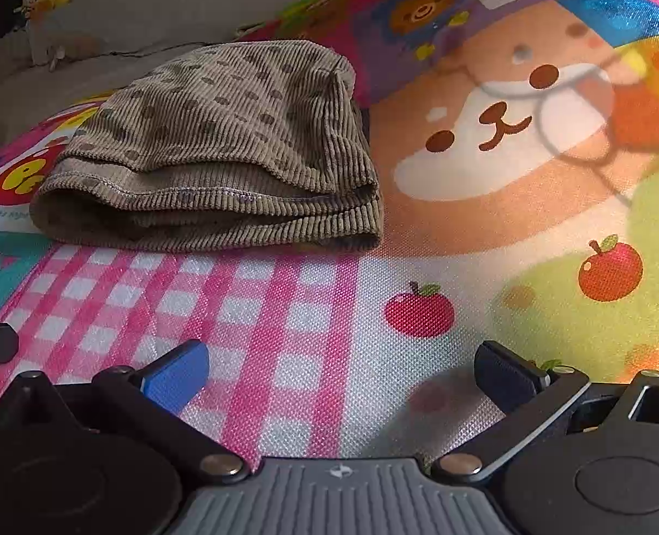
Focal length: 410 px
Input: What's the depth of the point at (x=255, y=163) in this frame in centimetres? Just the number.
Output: 20.7
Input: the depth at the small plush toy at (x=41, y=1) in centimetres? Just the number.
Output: 135.4
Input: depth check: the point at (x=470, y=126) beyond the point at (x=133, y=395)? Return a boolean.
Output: True
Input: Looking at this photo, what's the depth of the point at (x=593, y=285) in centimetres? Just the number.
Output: 15.5
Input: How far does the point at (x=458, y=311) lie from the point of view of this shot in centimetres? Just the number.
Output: 17.0
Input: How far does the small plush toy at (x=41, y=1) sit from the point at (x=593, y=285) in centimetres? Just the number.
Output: 240.6
